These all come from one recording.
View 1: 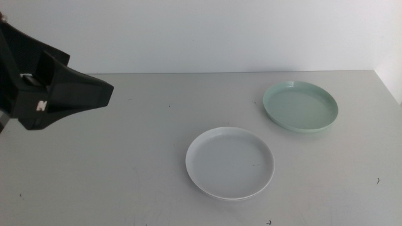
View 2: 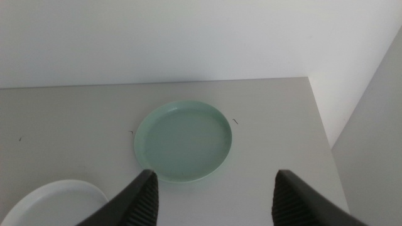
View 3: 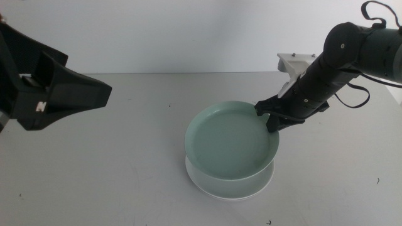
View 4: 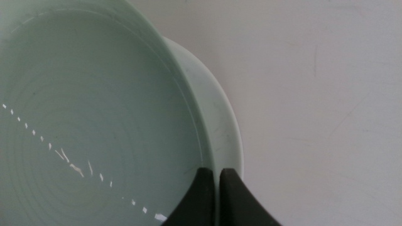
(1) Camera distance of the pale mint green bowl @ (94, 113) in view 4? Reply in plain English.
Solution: Roughly 150 mm.
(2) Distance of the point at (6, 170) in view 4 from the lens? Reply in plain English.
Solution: The point at (6, 170) in view 4 sits about 163 mm away.
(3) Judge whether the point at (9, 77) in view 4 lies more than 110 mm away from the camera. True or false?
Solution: true
